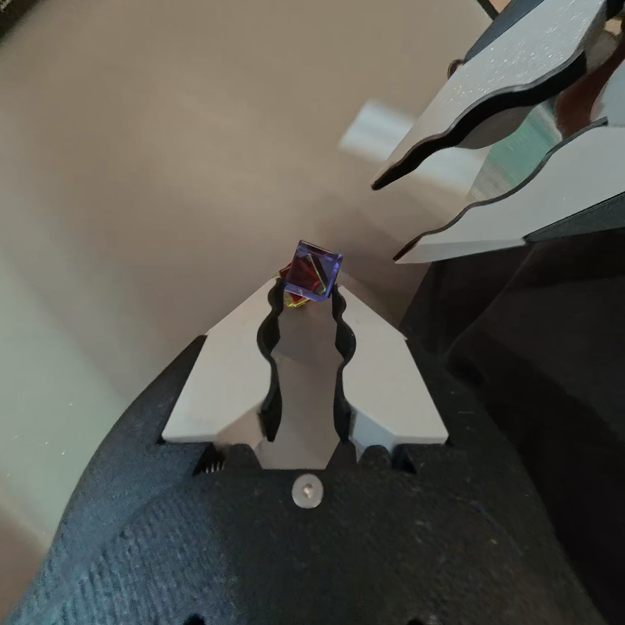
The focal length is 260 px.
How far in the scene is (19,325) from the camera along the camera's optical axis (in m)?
0.157

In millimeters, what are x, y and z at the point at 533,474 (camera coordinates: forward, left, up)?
(129, -108, -80)

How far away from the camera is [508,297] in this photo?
0.173 meters

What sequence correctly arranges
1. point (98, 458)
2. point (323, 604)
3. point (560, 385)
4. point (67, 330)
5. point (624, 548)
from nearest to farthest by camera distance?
point (323, 604)
point (98, 458)
point (624, 548)
point (560, 385)
point (67, 330)

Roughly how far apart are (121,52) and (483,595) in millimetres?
289

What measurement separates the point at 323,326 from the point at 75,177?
19.1cm

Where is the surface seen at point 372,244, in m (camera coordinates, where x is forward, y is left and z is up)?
(0.228, -0.052, 0.059)

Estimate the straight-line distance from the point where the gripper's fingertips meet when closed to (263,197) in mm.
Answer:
94

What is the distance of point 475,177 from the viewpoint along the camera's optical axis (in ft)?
0.851

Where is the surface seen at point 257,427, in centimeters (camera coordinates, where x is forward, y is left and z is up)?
(6.9, 1.4, -3.0)

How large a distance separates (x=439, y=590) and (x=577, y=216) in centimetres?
12.3

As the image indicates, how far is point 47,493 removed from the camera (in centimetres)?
16.3

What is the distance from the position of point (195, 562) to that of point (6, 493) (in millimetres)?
212

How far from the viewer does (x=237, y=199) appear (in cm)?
19.4

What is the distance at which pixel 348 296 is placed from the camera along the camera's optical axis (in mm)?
121

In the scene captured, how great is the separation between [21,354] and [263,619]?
0.208 meters

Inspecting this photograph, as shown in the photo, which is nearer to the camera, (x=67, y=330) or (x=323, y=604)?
(x=323, y=604)

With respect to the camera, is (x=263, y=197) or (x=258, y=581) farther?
(x=263, y=197)

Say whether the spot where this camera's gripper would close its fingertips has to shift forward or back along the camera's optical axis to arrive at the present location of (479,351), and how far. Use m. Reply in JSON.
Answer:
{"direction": "forward", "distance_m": 0.023}

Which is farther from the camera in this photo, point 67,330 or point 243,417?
point 67,330

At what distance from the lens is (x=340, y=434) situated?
0.696ft

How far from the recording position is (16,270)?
15.6 centimetres

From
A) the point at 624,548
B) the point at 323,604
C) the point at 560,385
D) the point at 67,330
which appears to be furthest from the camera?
the point at 67,330

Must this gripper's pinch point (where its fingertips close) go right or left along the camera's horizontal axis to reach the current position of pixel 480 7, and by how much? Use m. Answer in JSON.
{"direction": "right", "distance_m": 0.164}

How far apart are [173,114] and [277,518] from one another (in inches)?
9.26

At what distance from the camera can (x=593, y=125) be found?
0.089 metres

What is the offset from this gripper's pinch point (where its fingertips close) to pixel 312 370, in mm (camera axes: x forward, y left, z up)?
(61, 0, -62)
